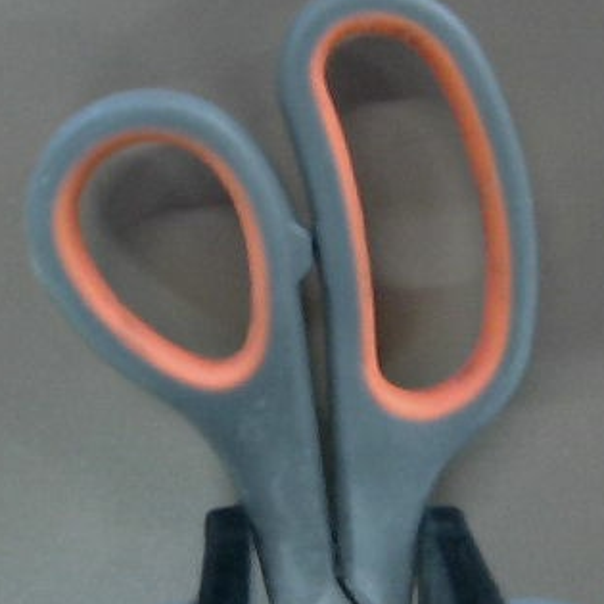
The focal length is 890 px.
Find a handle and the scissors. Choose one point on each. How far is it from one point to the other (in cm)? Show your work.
Handle: pixel (394, 438), depth ≈ 14.4 cm
Scissors: pixel (338, 562), depth ≈ 14.7 cm
Offset across the image ≈ 2.3 cm
Depth offset = 14.7 - 14.4 = 0.3 cm
Total distance = √(offset across the image² + depth offset²) = √(2.3² + 0.3²) = 2.3 cm
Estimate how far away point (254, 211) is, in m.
0.14
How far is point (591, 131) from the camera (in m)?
0.15
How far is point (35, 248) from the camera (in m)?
0.15
